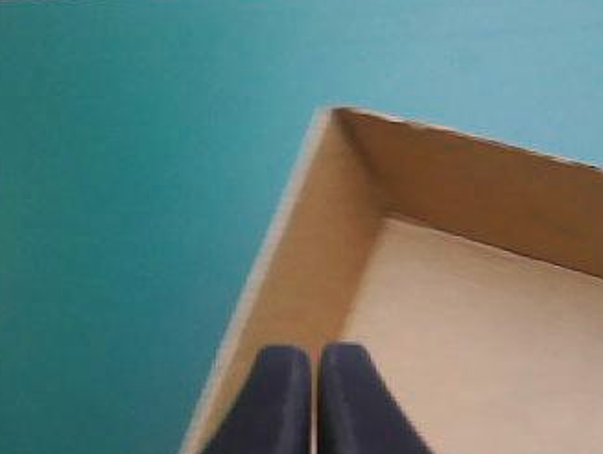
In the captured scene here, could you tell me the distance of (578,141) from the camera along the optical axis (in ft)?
1.659

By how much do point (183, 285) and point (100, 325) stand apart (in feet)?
0.167

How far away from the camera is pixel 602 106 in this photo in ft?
1.679

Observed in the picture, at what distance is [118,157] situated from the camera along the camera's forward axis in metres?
0.556

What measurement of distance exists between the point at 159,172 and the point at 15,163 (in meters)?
0.095

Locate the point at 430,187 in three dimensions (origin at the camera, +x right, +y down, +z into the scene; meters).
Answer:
(0.062, -0.019, 0.434)

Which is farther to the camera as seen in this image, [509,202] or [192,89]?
[192,89]

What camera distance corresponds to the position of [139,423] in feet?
1.589

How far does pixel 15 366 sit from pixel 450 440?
23.9cm

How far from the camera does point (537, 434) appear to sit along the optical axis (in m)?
0.445

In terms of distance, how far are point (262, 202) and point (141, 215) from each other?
7.3 centimetres

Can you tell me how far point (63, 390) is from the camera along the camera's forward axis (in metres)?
0.499

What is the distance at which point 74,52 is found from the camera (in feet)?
1.957

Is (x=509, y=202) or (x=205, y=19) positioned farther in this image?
(x=205, y=19)

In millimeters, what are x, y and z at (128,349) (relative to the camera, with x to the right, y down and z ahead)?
(-95, 67, 502)

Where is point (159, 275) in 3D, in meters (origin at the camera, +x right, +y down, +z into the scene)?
(-0.080, 0.028, 0.518)

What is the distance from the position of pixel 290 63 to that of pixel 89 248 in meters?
0.166

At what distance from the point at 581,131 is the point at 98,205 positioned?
0.927 ft

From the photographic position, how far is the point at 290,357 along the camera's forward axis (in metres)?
0.115

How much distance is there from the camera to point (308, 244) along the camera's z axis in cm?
40.3
